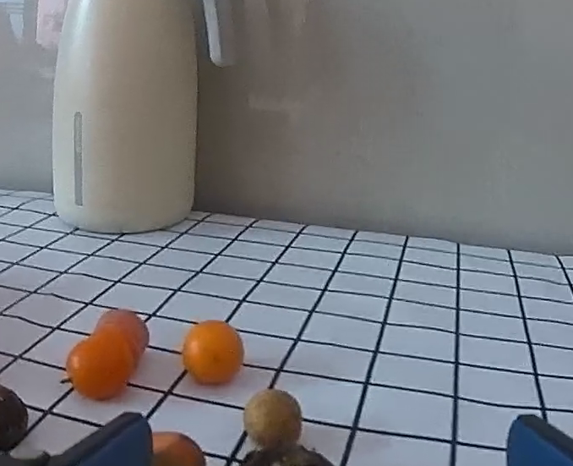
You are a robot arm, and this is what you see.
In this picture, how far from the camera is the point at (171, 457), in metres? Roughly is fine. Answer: Somewhere near 0.22 m.
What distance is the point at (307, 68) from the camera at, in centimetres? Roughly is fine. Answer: Maybe 58 cm.
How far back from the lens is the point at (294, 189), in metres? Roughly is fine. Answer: Roughly 0.62 m from the viewpoint.
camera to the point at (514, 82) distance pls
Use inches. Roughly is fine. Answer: Looks like 21 in.
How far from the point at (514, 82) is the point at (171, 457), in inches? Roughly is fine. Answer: Somewhere around 18 in.
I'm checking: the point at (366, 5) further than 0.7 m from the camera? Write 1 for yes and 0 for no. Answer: 0
